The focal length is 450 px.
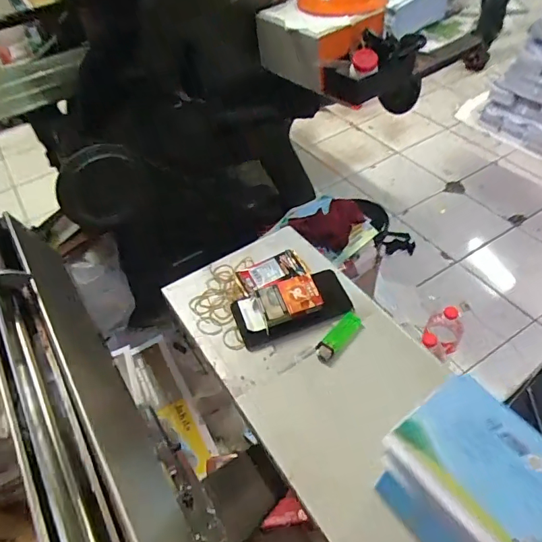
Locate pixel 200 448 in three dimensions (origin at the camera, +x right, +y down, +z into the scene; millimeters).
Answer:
(-172, 434, 1091)

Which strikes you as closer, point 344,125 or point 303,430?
point 303,430

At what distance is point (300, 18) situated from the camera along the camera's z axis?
100.4cm

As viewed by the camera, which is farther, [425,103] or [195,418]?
[425,103]

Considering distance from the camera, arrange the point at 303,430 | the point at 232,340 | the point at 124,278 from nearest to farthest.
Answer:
the point at 303,430
the point at 232,340
the point at 124,278

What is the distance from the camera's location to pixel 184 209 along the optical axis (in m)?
1.308

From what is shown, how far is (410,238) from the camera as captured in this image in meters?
1.575

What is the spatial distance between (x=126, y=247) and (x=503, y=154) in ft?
5.074

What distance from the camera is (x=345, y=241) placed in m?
1.119

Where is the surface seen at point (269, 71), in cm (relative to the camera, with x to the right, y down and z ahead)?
(-0.5, -58.1, 130.2)

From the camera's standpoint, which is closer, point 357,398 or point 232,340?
point 357,398

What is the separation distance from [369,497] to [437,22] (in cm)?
124.4

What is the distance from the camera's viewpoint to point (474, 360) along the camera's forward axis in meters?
1.248

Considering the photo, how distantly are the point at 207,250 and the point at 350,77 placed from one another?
760mm

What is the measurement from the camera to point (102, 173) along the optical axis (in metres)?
1.003

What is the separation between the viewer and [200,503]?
59.3 centimetres

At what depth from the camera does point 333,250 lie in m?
1.104

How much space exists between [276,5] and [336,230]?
0.570m

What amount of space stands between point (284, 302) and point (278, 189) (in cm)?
106.3

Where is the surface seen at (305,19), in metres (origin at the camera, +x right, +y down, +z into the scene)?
(0.077, -0.560, 0.995)

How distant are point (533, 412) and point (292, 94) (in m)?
0.868

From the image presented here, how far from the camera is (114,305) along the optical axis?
134.8 cm

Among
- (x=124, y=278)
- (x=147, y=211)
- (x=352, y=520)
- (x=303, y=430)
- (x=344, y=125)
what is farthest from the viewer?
(x=344, y=125)
